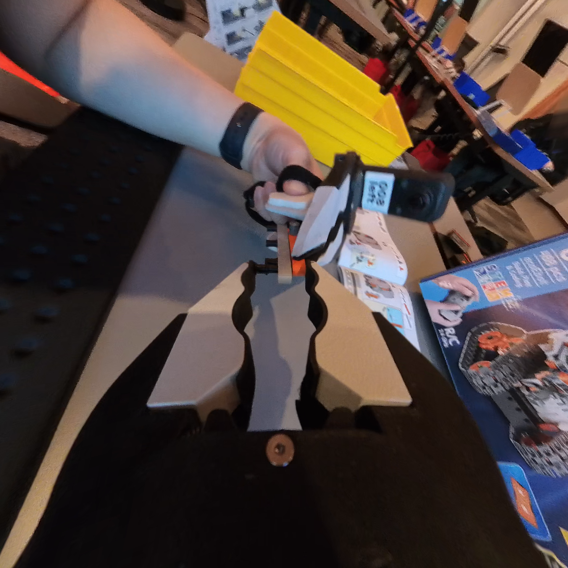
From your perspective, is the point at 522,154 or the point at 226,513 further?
the point at 522,154

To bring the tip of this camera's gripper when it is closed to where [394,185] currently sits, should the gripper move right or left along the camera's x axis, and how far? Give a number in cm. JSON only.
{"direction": "right", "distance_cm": 11.0}

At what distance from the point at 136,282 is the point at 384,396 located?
0.702 ft

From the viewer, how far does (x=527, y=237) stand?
3.497 m

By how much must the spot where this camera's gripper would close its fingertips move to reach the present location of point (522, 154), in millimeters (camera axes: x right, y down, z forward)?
(1699, -906, 1540)

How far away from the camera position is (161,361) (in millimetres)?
75

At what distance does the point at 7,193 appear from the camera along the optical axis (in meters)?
0.178

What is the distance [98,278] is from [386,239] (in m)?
0.399

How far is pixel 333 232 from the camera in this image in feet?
0.667

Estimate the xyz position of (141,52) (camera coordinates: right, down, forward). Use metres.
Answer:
(-0.136, -0.221, 0.227)

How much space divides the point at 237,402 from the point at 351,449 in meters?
0.039

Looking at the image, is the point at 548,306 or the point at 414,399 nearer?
the point at 414,399

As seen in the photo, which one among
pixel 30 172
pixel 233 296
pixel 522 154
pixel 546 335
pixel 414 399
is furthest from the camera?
pixel 522 154

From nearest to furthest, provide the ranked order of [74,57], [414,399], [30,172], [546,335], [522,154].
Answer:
1. [414,399]
2. [30,172]
3. [74,57]
4. [546,335]
5. [522,154]

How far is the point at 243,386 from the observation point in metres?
0.074

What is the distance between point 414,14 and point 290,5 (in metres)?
3.007

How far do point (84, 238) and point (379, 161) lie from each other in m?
0.452

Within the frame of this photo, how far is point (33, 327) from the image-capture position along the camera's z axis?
0.149 m

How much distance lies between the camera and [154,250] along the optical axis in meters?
0.228

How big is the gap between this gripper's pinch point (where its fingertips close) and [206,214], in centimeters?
16.5

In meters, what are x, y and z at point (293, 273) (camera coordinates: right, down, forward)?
(0.005, -0.007, 0.145)

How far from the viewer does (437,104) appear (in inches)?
106.86

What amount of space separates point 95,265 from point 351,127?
1.329 feet

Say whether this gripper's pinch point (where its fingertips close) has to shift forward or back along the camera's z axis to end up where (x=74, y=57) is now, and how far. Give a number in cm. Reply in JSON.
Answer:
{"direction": "forward", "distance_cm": 6.5}

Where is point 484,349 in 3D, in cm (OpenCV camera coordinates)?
(23.7, 7.8, 28.2)

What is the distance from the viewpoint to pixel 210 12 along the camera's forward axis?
1018 millimetres
